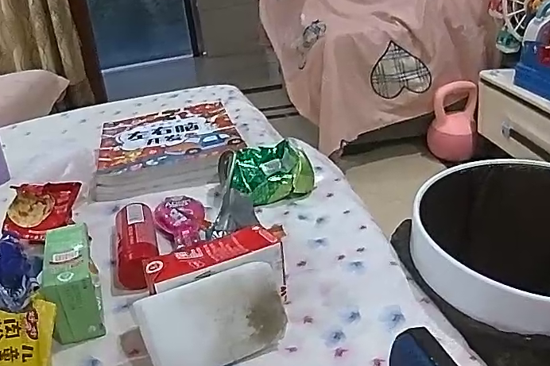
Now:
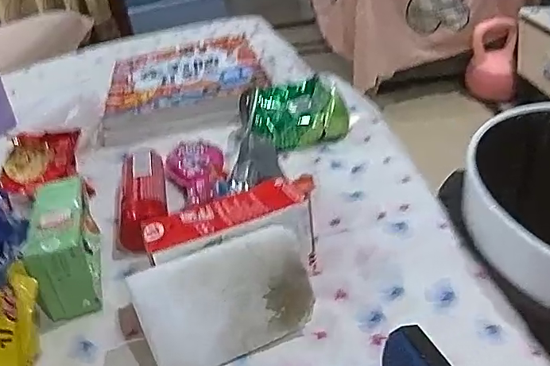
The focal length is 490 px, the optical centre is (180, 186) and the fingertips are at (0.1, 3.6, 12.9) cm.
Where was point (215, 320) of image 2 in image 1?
[206, 335]
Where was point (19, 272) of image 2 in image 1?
[40, 298]
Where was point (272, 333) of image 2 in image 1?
[253, 346]
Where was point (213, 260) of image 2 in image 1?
[204, 288]
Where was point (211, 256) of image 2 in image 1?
[202, 285]
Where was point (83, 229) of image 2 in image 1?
[88, 267]
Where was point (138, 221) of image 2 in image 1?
[136, 261]
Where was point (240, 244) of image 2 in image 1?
[226, 275]
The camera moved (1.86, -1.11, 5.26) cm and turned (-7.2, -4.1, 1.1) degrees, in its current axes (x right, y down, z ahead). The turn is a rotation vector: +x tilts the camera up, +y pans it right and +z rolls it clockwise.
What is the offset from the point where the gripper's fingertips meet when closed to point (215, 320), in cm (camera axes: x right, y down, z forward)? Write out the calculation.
Same point in image 1: (206, 335)
Lens distortion: small
Corrected for the turn = (206, 335) rotated by (7.2, 4.1, -1.1) degrees = (242, 270)
Parallax in y = 270 − 320 = -50 px
Pixels from centre = 270 − 186 = 84 px
Depth = (focal length × move down − pixels from centre × move ahead) ÷ parallax = (490 × (-1.11) − 84 × 5.26) ÷ (-50) = (-543.9 − 441.84) ÷ (-50) = -985.74 ÷ (-50) = 19.7 cm
Right of the camera ≈ 1.4 cm
Down from the camera ≈ 5.6 cm
From the fingertips = (right, down, depth) − fingertips = (1.4, 5.6, 19.7) − (0.1, 3.6, 12.9) = (1.3, 2.0, 6.8) cm
Between the fingers? no
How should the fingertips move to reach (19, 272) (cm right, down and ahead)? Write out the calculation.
Same point in image 1: (40, 298)
Lens distortion: small
Corrected for the turn = (40, 298) rotated by (7.2, 4.1, -1.1) degrees = (81, 236)
Parallax in x = 81 − 19 = 62 px
Pixels from centre = 81 − 180 = -99 px
Depth = (focal length × move right − pixels from centre × move ahead) ÷ parallax = (490 × 1.86 − (-99) × 5.26) ÷ 62 = (911.4 − (-520.74)) ÷ 62 = 1432.14 ÷ 62 = 23.1 cm
Right of the camera ≈ -8.0 cm
Down from the camera ≈ 4.3 cm
From the fingertips = (right, down, depth) − fingertips = (-8.0, 4.3, 23.1) − (0.1, 3.6, 12.9) = (-8.1, 0.7, 10.2) cm
Between the fingers? no
